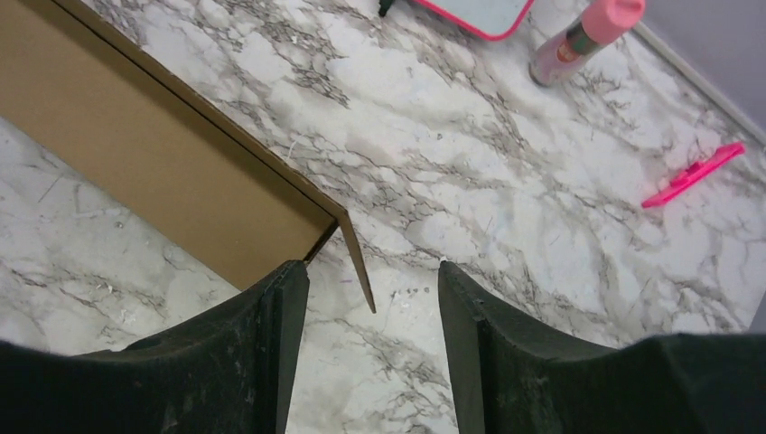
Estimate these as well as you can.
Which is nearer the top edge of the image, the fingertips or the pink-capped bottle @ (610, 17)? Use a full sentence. The pink-capped bottle @ (610, 17) is nearer the top of the image than the fingertips.
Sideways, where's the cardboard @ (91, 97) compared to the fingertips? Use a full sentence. The arm's lateral step to align the jaws with the cardboard @ (91, 97) is 142 mm to the left.
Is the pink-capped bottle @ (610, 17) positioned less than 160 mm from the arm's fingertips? no
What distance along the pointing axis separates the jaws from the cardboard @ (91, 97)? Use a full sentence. The remaining forward travel before the fingers are even with the cardboard @ (91, 97) is 91 mm.
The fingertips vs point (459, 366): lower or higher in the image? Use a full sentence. In the image, the fingertips appear higher than point (459, 366).
